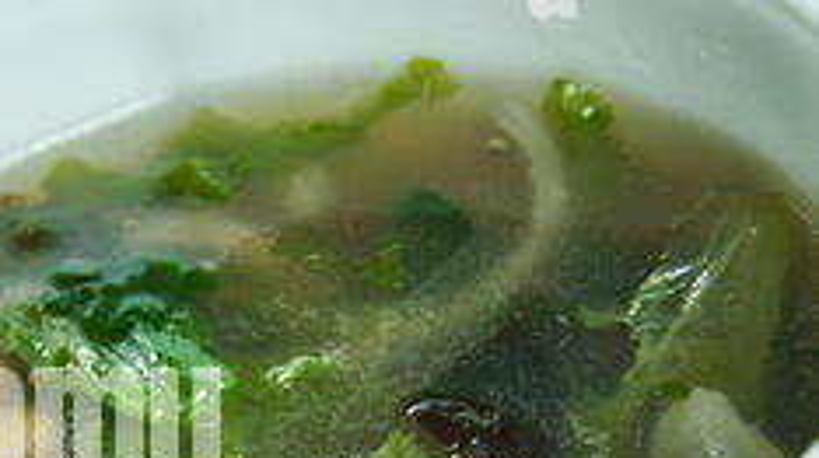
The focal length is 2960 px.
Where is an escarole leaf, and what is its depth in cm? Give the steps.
Position in the image: (250, 145)
Opposite edges: (50, 194), (456, 85)
Span in pixels = √((456 − 50)² + (194 − 85)²) = 420 px
Physical span ≈ 4.0 cm
Distance from the camera = focal length × physical span / span in pixels = 2960 × 4.0 / 420 = 28.2 cm
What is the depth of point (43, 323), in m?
0.266
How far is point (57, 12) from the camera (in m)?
0.272
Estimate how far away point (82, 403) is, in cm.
25.6
